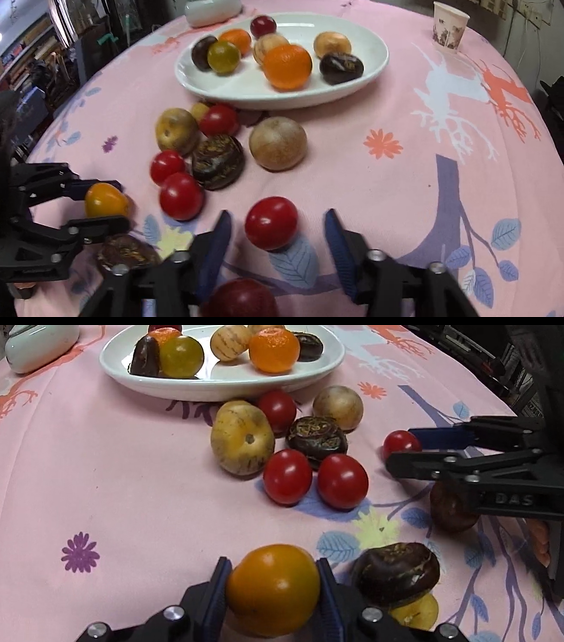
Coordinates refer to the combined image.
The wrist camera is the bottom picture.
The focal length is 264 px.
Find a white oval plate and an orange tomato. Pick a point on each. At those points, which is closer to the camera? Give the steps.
White oval plate: pixel (224, 387), depth ≈ 16.1 cm
Orange tomato: pixel (272, 587), depth ≈ 9.1 cm
Compare the depths: 9.1 < 16.1
Closer: orange tomato
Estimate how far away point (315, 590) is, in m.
0.098
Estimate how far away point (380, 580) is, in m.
0.101
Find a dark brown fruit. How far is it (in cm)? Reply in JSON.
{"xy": [397, 572], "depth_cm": 9.8}
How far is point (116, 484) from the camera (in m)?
0.146
